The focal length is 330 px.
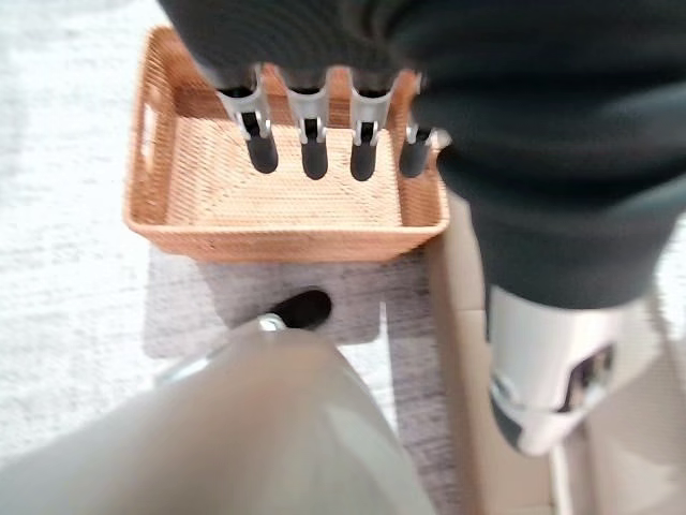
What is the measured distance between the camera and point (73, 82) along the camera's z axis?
57.2 centimetres

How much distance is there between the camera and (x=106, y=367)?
499 mm

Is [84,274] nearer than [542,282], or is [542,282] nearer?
[542,282]

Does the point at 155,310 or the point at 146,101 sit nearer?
the point at 146,101

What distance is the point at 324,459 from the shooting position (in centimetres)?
17.4

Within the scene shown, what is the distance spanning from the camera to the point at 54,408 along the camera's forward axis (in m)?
0.480

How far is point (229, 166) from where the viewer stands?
1.655 ft

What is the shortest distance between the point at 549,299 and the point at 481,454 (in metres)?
0.437

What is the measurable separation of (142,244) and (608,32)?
618 mm

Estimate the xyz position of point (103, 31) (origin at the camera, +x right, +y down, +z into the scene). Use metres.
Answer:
(-0.441, -0.439, 0.595)

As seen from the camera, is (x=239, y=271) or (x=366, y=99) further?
(x=239, y=271)

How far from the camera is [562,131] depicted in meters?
0.053

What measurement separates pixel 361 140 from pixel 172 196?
1.263 ft

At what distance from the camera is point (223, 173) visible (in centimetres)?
50.0

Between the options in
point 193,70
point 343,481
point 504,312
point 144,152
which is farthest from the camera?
point 193,70

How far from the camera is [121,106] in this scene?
1.888 feet

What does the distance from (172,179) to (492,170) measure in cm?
49.5

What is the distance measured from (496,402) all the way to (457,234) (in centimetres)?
35.8

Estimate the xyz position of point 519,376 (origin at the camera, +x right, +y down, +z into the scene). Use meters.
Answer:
(0.044, 0.026, 0.087)

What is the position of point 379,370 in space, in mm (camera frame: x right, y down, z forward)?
(48, 153, 549)

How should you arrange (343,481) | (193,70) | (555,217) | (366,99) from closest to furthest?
1. (555,217)
2. (366,99)
3. (343,481)
4. (193,70)

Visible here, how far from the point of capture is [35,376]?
1.589 ft

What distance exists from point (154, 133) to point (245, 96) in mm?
392
